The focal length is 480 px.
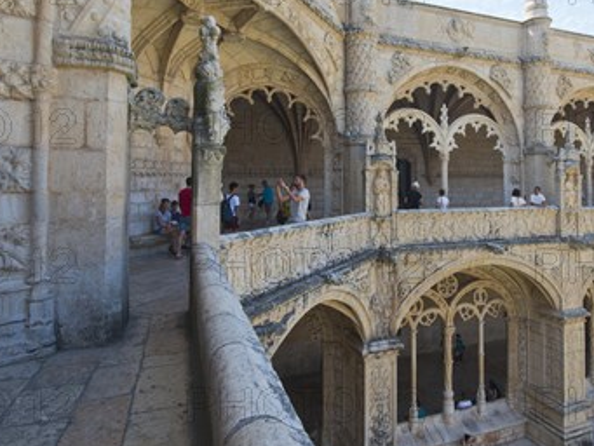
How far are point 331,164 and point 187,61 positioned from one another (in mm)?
3889

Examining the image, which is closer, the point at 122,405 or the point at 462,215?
the point at 122,405

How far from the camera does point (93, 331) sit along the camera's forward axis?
14.1ft

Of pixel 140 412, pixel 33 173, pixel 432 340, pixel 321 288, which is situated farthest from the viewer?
pixel 432 340

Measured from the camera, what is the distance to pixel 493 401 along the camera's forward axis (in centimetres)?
1199

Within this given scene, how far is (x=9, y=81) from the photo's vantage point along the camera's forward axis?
4.03m

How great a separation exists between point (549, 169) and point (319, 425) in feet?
29.3

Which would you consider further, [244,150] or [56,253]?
[244,150]

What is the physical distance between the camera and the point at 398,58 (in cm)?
1171

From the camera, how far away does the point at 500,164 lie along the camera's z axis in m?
17.8

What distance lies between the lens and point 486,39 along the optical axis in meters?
12.6

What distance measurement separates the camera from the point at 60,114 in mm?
4249

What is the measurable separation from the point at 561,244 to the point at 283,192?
6.57 metres

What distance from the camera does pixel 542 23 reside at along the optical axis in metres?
12.4

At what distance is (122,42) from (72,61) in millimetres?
498

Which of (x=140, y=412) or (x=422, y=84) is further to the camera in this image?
(x=422, y=84)

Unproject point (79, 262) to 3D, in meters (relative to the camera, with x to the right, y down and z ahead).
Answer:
(-1.79, 0.30, 4.33)

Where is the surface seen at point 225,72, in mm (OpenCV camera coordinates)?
(-1673, -3655, 11510)

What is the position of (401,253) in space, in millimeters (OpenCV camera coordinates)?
(2085, 578, 9318)

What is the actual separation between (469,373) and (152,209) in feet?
34.5

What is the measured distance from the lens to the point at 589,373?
1320 centimetres

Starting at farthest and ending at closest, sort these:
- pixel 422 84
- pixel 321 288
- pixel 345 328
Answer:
pixel 422 84 > pixel 345 328 > pixel 321 288

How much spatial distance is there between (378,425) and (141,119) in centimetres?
739
